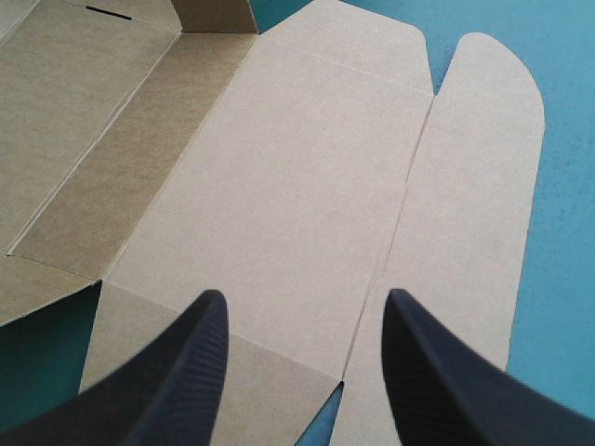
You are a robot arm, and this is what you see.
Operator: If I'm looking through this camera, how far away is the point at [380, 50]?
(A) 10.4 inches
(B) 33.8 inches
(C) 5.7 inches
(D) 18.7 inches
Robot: (D)
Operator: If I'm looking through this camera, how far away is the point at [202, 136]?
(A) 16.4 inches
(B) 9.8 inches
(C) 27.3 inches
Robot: (A)
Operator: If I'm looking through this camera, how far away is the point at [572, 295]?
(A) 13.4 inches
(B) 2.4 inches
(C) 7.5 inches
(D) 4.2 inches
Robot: (A)
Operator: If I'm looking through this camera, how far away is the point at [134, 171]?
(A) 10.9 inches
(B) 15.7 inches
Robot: (B)
